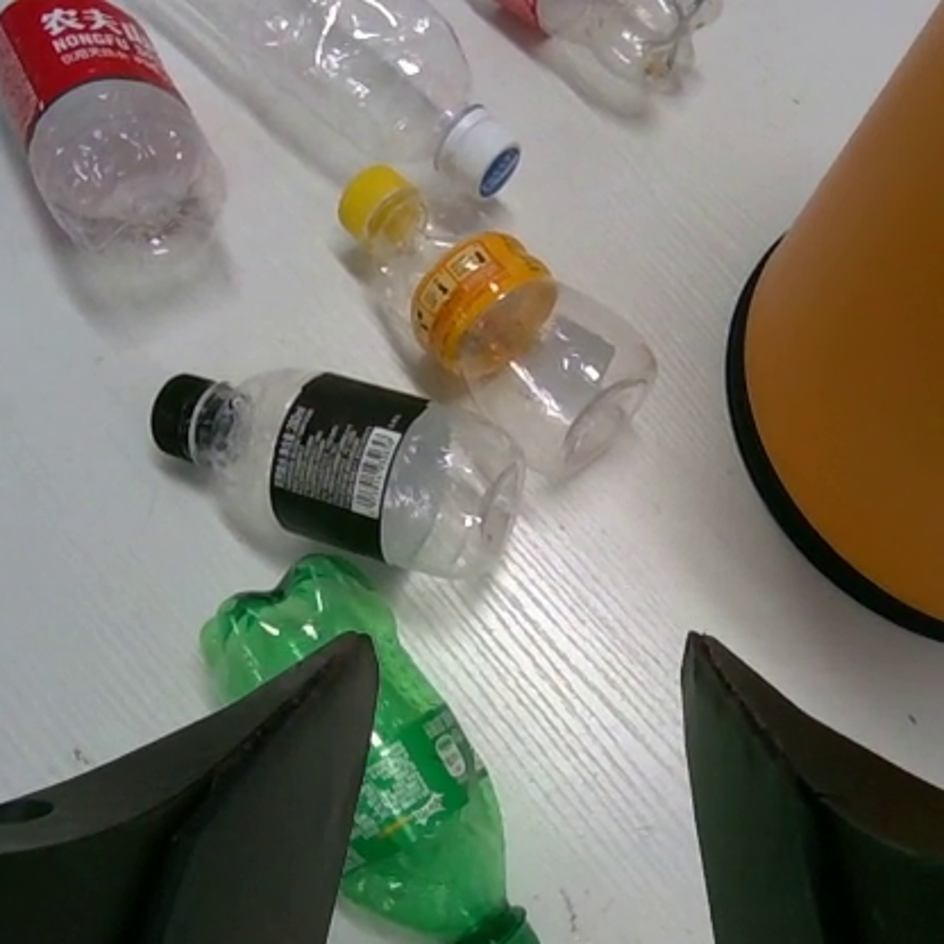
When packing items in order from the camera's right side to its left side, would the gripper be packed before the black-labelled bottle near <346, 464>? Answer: Yes.
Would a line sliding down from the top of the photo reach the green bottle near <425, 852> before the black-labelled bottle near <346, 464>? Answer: No.
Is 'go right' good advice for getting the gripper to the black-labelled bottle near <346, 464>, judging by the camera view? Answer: No.
